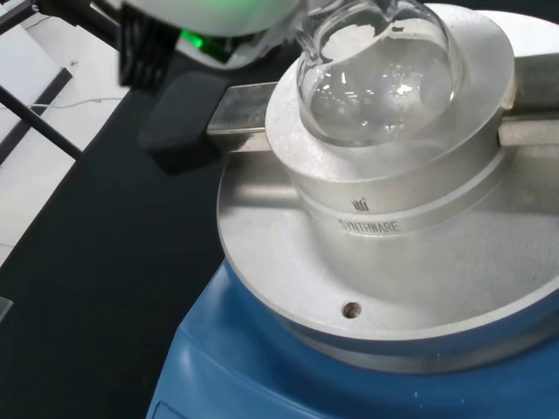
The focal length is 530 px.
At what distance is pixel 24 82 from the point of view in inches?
84.82

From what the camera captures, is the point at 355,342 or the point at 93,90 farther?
the point at 93,90

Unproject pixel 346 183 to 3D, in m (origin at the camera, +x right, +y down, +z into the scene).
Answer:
(0.018, -0.008, 0.150)

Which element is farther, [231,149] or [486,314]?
[231,149]

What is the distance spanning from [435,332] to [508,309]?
0.02m

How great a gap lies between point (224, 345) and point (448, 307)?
0.09 meters

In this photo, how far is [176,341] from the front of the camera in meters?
0.21

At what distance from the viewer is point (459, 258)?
151mm

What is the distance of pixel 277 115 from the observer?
0.573 ft

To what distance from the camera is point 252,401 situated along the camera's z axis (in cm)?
18.2

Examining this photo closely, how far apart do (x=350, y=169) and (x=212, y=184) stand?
0.22m

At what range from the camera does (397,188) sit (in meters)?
0.15

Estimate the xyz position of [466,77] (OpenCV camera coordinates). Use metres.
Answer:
(0.052, -0.037, 0.150)

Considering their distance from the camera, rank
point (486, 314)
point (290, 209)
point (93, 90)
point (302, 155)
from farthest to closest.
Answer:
point (93, 90) > point (290, 209) > point (302, 155) > point (486, 314)

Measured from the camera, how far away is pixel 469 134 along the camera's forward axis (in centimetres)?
14.1

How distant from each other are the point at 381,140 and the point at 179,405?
122mm

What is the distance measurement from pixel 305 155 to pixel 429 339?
0.06 meters

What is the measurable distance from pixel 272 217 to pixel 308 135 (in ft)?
0.12

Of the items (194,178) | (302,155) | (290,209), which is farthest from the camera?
(194,178)

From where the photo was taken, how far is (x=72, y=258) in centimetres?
36.7

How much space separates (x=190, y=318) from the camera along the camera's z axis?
21.5 cm

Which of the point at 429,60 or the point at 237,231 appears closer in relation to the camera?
the point at 429,60

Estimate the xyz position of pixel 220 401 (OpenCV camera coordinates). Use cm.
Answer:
(-2.2, 6.7, 18.9)
